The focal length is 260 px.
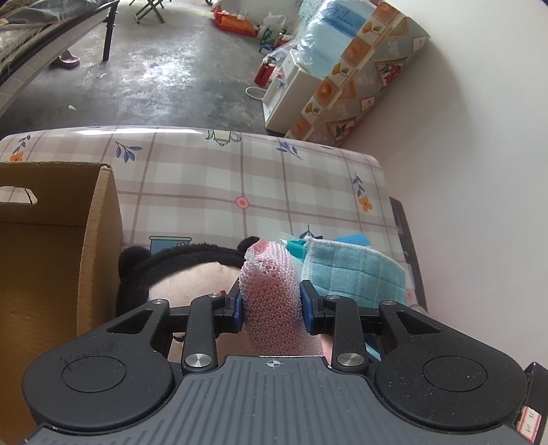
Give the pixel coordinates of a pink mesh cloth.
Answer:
(271, 291)

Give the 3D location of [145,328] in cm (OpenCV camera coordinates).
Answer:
(-4.1, 3.2, 6.9)

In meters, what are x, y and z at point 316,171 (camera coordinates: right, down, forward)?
(0.072, -0.094, 0.438)

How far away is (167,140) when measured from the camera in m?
0.347

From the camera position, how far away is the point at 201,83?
113.3 cm

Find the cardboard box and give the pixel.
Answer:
(51, 240)

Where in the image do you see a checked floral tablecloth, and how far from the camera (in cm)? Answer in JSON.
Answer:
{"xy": [240, 171], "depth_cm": 37.3}

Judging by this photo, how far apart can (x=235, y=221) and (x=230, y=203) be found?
0.029m

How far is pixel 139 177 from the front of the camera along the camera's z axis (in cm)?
30.3

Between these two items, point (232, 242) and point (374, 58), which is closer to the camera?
point (232, 242)

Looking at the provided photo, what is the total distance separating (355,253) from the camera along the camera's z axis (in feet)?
0.879

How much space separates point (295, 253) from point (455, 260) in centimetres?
45.3

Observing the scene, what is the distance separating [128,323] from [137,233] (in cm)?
22.7

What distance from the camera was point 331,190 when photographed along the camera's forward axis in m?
0.434

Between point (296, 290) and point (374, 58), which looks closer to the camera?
point (296, 290)

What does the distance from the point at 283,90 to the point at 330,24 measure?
1.190 ft

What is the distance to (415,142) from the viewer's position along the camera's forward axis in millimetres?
645

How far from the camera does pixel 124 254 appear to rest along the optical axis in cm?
18.0

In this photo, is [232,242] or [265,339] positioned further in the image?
[232,242]

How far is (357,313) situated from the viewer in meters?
0.082
